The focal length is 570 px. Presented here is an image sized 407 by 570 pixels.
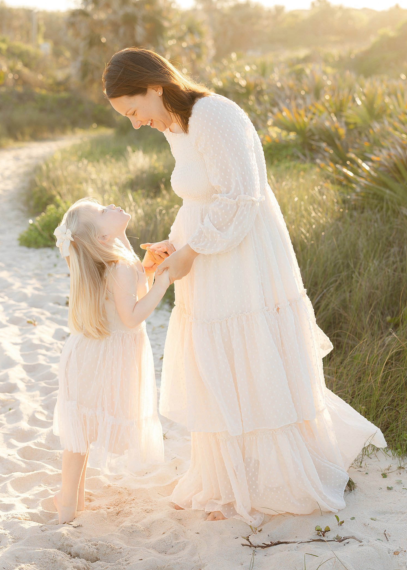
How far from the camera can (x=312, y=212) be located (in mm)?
5698

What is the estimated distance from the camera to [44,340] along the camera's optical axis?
208 inches

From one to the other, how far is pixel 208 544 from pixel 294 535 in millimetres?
387

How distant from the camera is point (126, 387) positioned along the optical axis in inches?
111

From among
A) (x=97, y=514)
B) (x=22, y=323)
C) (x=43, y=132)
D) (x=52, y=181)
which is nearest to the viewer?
(x=97, y=514)

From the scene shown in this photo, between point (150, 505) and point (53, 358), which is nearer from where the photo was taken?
point (150, 505)

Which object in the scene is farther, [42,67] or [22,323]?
[42,67]

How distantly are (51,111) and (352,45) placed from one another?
24.6 m

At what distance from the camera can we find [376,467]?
3.24 m

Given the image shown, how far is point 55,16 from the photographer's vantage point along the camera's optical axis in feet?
207

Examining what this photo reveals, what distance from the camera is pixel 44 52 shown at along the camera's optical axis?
122 ft

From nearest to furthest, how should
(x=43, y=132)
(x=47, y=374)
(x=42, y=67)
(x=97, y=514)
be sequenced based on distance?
(x=97, y=514), (x=47, y=374), (x=43, y=132), (x=42, y=67)

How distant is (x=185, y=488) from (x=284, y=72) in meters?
13.4

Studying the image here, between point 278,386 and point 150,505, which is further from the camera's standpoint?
point 150,505

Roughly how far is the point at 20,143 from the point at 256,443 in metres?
17.9

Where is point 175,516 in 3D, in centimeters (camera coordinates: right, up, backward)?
(-14, -115, -295)

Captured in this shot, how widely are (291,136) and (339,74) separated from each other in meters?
5.43

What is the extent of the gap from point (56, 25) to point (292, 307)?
6691 centimetres

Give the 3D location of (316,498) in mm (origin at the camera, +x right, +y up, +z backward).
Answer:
(516, -968, -2720)

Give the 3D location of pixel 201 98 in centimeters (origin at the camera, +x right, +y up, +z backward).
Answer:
(-1, 80, -240)

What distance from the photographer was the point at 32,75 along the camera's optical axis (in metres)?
26.4

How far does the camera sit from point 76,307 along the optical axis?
2.68 meters

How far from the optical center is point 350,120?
327 inches
